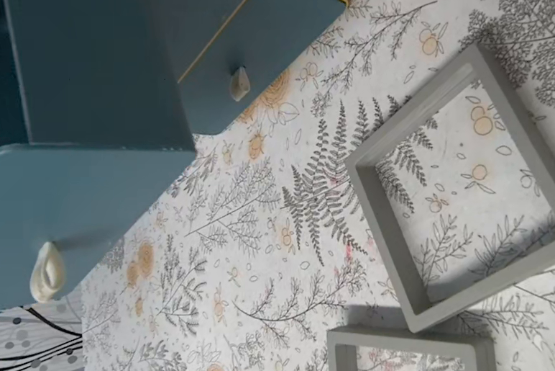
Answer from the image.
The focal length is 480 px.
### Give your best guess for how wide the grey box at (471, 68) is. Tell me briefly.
110 mm or so.

